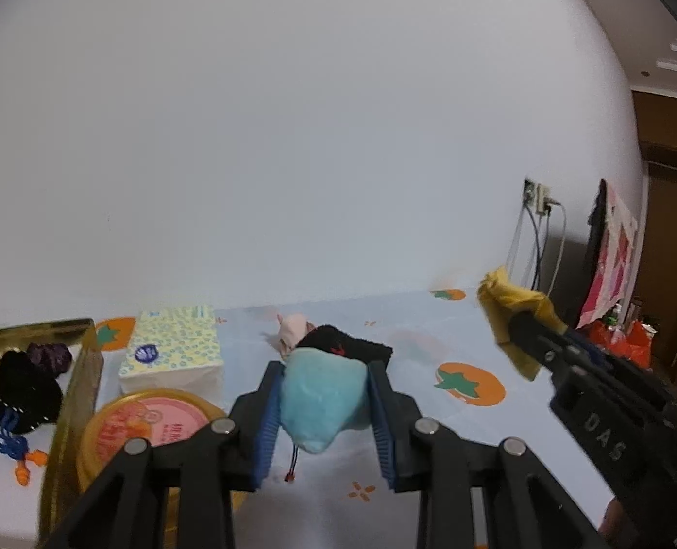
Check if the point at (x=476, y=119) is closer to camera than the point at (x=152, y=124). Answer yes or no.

no

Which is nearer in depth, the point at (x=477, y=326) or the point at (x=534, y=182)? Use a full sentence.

Between the point at (x=477, y=326) and the point at (x=534, y=182), the one more in the foreground is the point at (x=477, y=326).

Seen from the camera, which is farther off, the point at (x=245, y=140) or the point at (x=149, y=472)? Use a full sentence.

In terms of distance to the camera, between the point at (x=245, y=140) and the point at (x=149, y=472) the larger belongs to the point at (x=245, y=140).

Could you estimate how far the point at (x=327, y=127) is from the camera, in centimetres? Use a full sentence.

The estimated depth of the point at (x=327, y=127) from the camera is 43.8 cm.

